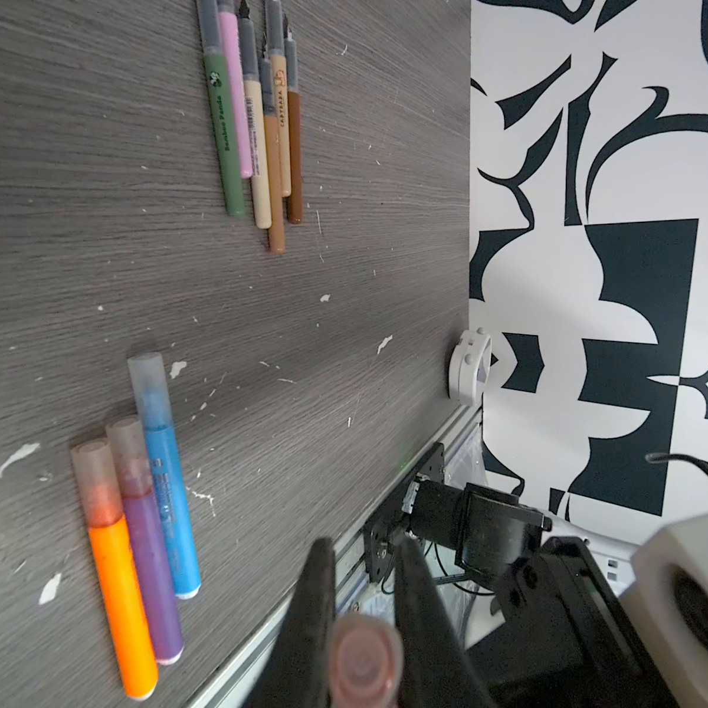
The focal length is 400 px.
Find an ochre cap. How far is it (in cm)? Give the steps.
Position in the image: (94, 465)
Edge pixels: (88, 441), (107, 525)
Span in the image = sqrt((107 - 88)^2 + (525 - 441)^2) = 86 px
Actual span: about 3.8 cm
Distance from the camera = focal length * actual span / span in the image = 400 * 3.8 / 86 = 17.7 cm
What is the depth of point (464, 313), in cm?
63.8
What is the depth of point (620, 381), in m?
0.621
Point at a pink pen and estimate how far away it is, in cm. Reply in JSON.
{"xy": [239, 92], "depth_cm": 22.9}
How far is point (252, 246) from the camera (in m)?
0.261
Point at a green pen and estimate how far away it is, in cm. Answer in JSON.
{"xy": [223, 124], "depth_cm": 22.5}
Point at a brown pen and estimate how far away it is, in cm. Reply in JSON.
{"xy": [290, 42], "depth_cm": 26.6}
